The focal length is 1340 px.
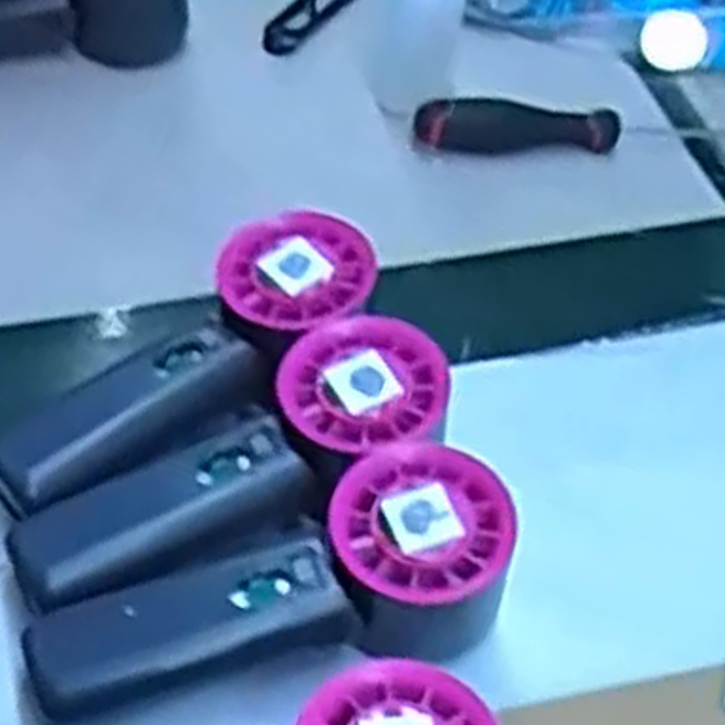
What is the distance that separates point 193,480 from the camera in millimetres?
441

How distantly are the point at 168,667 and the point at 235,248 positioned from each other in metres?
0.163

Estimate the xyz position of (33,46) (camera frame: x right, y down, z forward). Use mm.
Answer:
(-157, -150, 639)

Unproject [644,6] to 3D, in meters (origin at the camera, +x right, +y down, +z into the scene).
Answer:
(0.137, -0.173, 0.689)

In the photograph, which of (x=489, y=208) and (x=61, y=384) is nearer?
(x=61, y=384)

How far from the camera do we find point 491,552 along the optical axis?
0.408 meters

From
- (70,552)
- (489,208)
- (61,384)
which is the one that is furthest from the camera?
(489,208)

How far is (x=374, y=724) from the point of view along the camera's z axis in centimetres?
36.3

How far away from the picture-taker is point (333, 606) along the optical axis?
41.0cm

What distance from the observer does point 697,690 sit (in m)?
0.440

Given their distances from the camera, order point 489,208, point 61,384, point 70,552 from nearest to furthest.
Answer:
1. point 70,552
2. point 61,384
3. point 489,208

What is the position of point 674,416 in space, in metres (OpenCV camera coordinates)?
(0.119, 0.021, 0.527)

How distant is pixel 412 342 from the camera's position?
0.464 meters

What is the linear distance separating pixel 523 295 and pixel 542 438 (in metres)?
0.076

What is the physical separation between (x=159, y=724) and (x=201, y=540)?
6.9 centimetres

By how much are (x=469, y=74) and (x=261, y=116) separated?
0.099 m

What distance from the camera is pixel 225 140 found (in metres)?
0.650

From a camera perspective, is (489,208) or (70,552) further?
(489,208)

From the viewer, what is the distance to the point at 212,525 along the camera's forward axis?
43.3cm

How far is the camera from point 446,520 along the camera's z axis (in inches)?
16.27

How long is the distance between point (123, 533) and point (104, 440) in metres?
0.040

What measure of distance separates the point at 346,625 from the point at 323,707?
42mm
